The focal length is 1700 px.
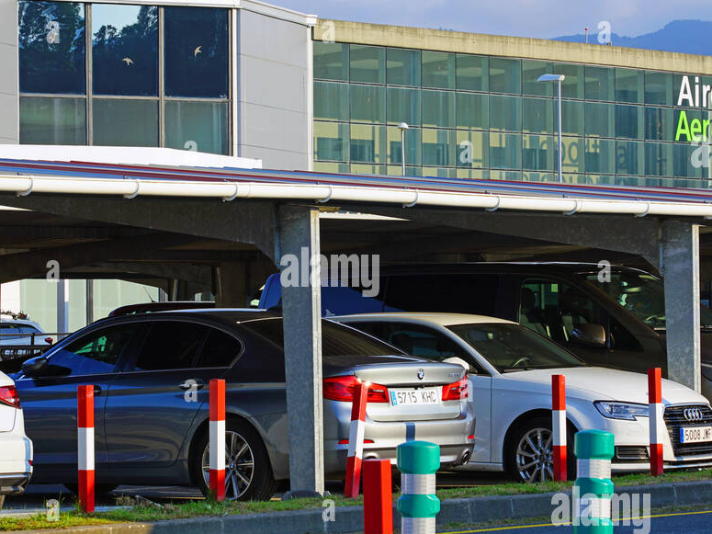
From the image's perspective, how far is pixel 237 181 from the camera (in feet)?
46.0

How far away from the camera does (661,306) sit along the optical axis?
2032 centimetres

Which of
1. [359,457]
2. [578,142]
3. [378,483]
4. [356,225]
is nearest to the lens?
[378,483]

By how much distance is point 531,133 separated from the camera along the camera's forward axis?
63.4 metres

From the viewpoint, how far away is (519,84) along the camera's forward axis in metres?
62.6

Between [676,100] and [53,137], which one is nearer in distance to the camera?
[53,137]

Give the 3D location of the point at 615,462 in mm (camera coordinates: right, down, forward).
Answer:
(2367, 1782, 15486)

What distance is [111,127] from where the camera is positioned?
1929 inches

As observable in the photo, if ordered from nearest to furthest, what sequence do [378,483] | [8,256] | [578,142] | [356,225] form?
1. [378,483]
2. [356,225]
3. [8,256]
4. [578,142]

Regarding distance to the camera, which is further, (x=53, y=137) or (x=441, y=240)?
(x=53, y=137)

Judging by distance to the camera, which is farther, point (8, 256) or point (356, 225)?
point (8, 256)

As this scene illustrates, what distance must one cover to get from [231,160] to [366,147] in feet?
107

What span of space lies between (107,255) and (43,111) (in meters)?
27.2

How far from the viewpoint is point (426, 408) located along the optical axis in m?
14.4

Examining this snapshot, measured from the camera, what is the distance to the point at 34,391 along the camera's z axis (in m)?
15.1

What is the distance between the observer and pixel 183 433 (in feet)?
46.8

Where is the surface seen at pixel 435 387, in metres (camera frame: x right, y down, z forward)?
(0.67, 1.03, 14.52)

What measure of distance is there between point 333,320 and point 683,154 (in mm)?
53080

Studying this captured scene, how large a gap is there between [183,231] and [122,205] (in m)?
0.72

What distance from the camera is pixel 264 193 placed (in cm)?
1401

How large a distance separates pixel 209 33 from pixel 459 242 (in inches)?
1190

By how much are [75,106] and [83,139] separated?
959 millimetres

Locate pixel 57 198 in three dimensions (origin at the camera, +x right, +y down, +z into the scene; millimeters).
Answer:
(-2366, -539, 13470)
